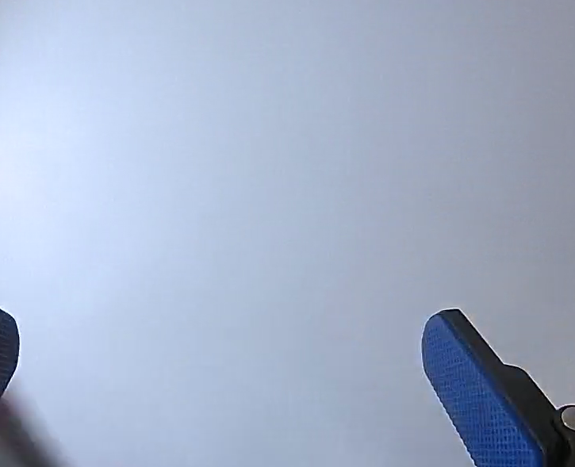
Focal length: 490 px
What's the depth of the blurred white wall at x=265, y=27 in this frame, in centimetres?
107.2 cm or so.
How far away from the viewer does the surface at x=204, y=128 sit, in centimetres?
116.7 cm from the camera.
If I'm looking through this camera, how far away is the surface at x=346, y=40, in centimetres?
It's about 100.5 cm away.
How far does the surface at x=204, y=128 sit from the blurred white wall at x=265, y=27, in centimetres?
About 28.8 cm, straight-line.
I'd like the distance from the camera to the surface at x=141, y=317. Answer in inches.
I'd estimate 51.1 in.
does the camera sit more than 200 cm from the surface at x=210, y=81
No.
